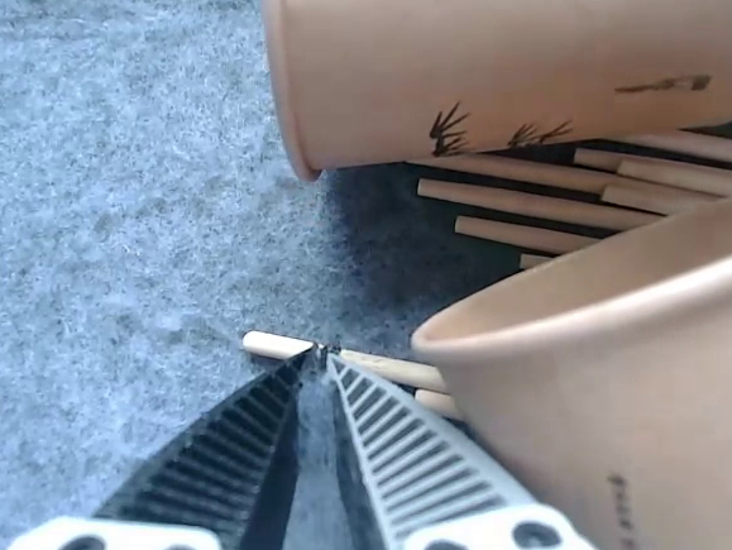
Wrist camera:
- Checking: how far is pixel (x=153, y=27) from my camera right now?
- 16.5 centimeters
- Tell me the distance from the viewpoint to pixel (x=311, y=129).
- 10.7 centimeters
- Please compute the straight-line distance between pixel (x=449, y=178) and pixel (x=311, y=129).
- 4.8 centimeters
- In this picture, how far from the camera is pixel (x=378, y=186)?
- 14.5 centimeters
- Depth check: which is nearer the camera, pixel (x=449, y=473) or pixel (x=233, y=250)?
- Pixel (x=449, y=473)
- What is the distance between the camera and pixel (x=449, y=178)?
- 14.3 centimeters
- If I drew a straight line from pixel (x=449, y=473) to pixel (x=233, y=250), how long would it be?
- 8.4 centimeters
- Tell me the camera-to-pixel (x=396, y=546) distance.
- 7.6 centimeters
